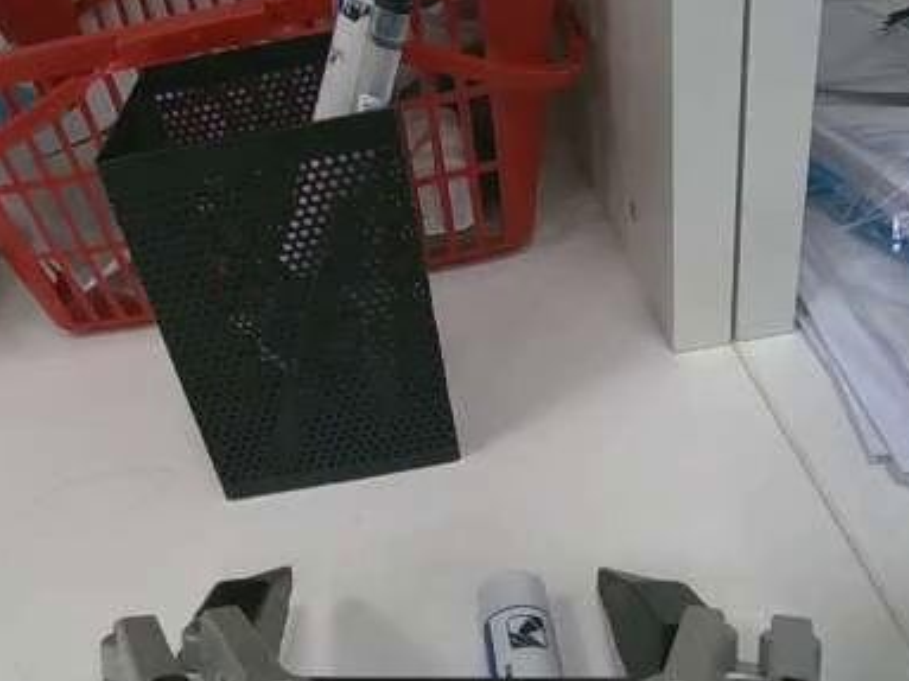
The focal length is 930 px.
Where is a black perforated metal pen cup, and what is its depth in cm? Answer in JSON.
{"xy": [267, 221], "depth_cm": 22.6}
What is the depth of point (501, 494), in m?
0.262
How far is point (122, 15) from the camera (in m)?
0.437
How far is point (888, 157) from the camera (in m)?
0.280
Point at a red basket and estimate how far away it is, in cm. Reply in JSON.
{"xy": [10, 79], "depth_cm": 28.5}
